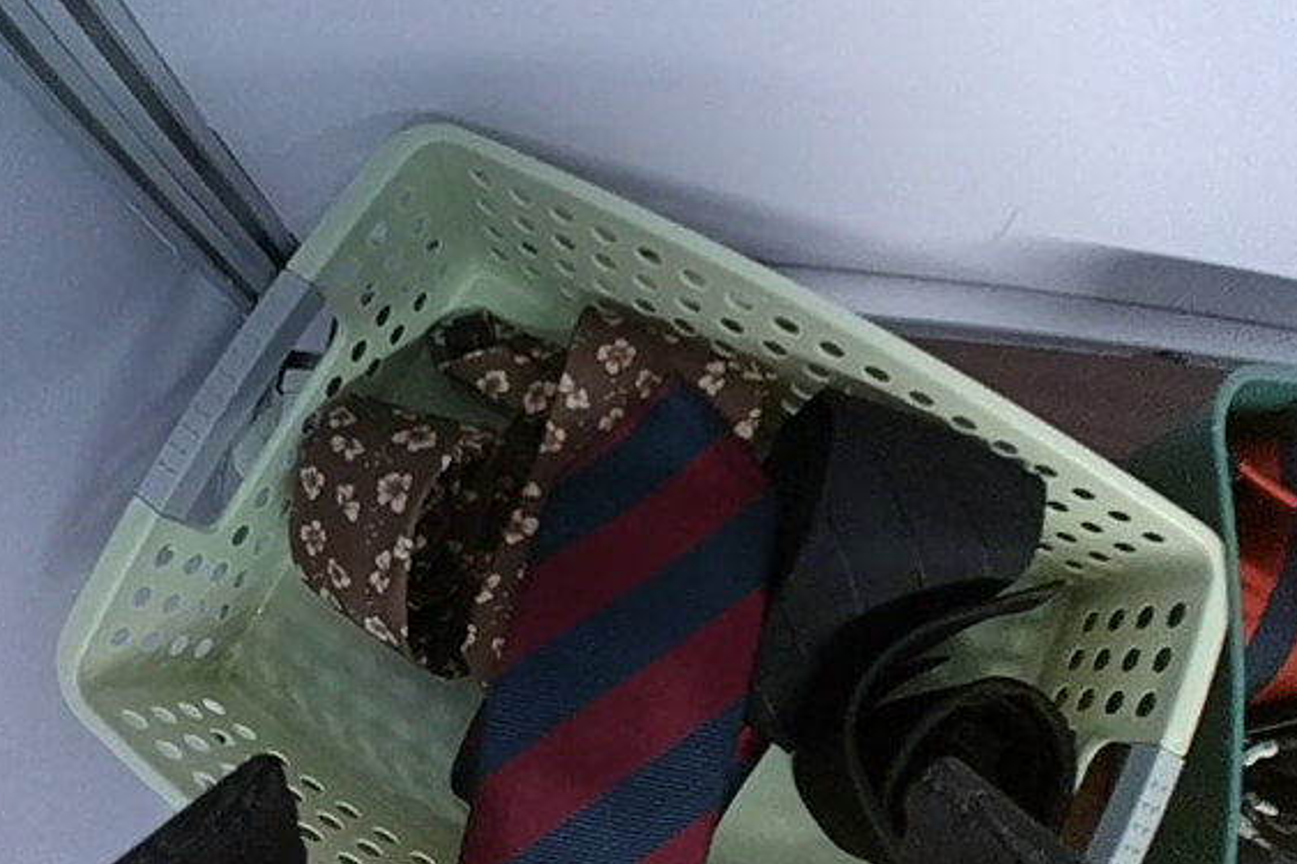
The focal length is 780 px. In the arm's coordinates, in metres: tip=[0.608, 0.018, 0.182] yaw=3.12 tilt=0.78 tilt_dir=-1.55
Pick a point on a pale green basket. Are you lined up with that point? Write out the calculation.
Pale green basket: at (199, 657)
Spot straight below the gripper: (619, 753)
Error right in the image ≈ -0.147 m
Error up in the image ≈ 0.018 m
Image right, in the arm's axes = (cos(yaw), sin(yaw)) = (cos(3.12), sin(3.12)) = (-1.000, 0.022)
Image up, in the arm's axes = (-sin(yaw), cos(yaw)) = (-0.022, -1.000)
Move = error right × image right + error up × image up = -0.147 × (-1.000, 0.022) + 0.018 × (-0.022, -1.000) = (0.147, -0.021) m
Target = tip + move = (0.608, 0.018) + (0.147, -0.021) = (0.755, -0.003) m
Distance to move = √(0.147² + (-0.021)²) = 0.148 m
Lined up (within 0.02 m)? 0.148 ≥ 0.02, so no
